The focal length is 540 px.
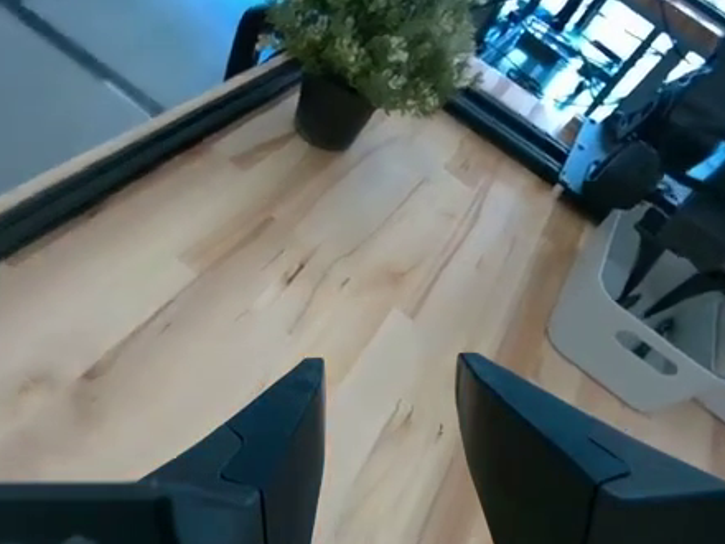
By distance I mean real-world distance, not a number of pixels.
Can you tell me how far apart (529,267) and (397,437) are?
0.865 feet

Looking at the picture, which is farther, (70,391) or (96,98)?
(96,98)

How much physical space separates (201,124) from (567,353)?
15.47 inches

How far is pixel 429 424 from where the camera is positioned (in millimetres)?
395

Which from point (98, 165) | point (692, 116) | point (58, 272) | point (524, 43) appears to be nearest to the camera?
point (58, 272)

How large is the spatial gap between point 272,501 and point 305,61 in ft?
1.46

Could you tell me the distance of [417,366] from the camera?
423mm

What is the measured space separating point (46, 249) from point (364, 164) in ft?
1.03

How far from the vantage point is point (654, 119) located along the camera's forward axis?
1.996ft

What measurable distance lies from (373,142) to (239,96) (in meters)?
0.15

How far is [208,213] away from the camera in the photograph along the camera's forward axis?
17.11 inches

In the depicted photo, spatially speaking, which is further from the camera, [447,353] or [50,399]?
[447,353]

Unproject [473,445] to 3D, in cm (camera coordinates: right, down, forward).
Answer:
(2.0, 3.1, 9.5)

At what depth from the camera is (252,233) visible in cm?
44.1

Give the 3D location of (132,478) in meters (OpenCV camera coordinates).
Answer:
(-0.131, 0.118, 0.294)

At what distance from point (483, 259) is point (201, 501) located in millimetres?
516

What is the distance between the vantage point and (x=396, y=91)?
0.43 m

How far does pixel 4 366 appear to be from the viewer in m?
0.30

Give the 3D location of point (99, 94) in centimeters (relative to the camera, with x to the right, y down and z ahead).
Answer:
(-88.9, -59.9, 177.4)

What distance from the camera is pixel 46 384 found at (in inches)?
12.02

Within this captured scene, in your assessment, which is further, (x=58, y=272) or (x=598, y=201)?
(x=598, y=201)

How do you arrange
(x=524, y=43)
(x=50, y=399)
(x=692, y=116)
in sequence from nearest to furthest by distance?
1. (x=50, y=399)
2. (x=692, y=116)
3. (x=524, y=43)

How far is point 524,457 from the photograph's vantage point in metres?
0.07
